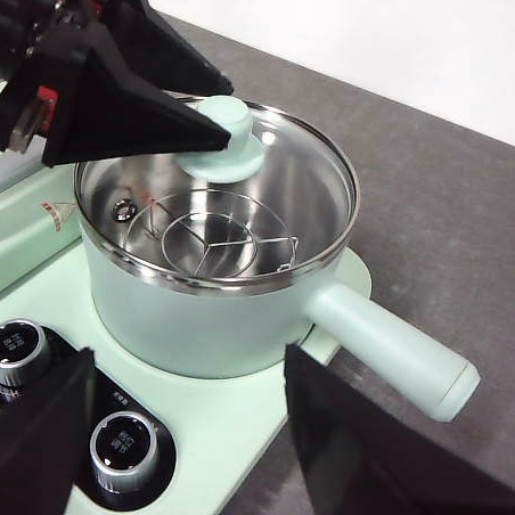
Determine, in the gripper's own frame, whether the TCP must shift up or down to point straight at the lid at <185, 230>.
Go down.

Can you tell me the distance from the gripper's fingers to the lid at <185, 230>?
About 0.214 m from the lid at <185, 230>.

